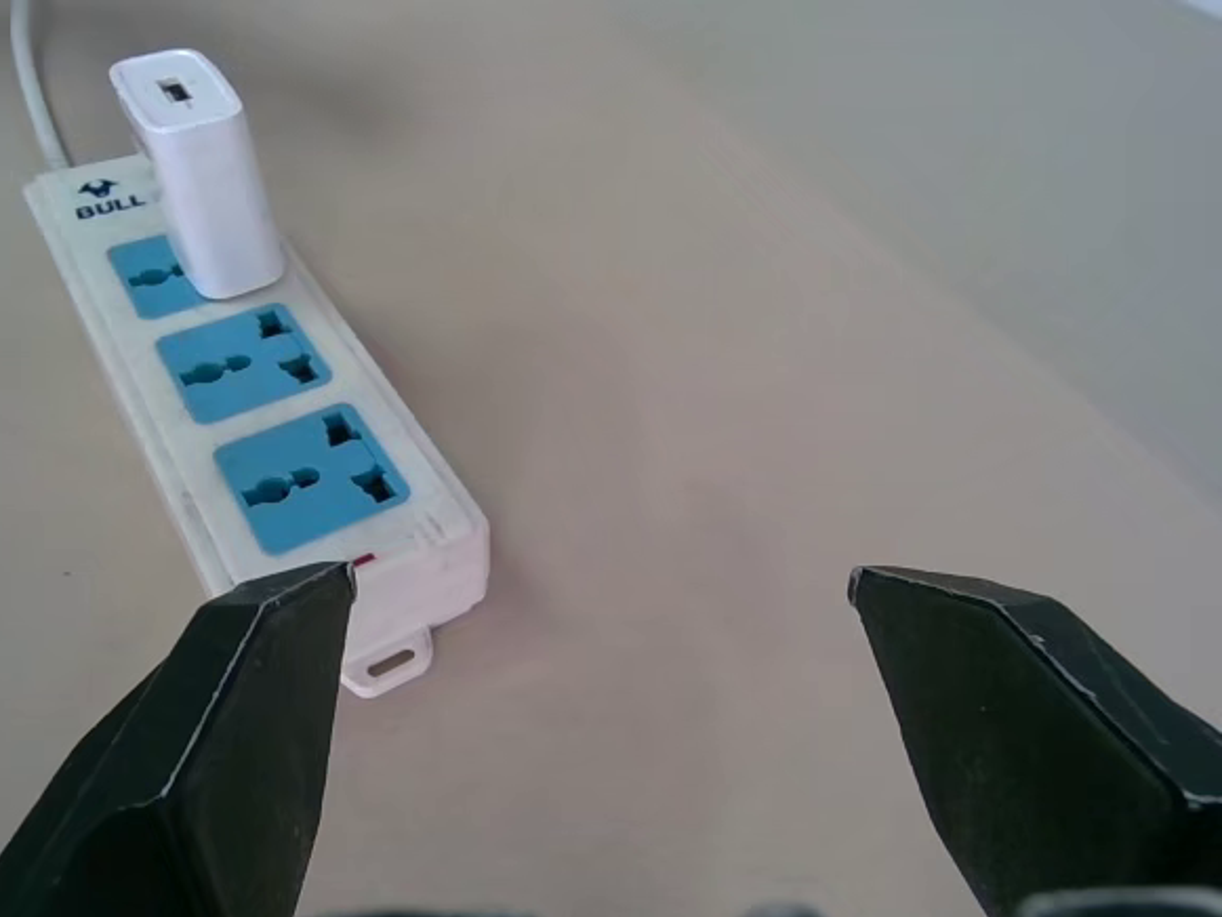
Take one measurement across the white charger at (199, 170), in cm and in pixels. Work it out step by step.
Physical size ≈ 2.2 cm
Endpoints: (161, 185), (253, 151)
Apparent size = √((253 − 161)² + (185 − 151)²) = 98 px
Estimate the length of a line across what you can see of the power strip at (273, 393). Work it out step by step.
Physical size ≈ 5.7 cm
Endpoints: (157, 477), (354, 336)
Apparent size = √((354 − 157)² + (477 − 336)²) = 242 px
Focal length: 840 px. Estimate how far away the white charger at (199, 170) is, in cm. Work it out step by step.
Distance = focal length × physical size ÷ apparent size = 840 × 2.2 ÷ 98 = 18.9 cm
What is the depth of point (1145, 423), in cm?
26.3
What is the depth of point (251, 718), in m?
0.069
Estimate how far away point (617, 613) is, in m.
0.197
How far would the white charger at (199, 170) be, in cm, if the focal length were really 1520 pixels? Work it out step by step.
Distance = focal length × physical size ÷ apparent size = 1520 × 2.2 ÷ 98 = 34.1 cm
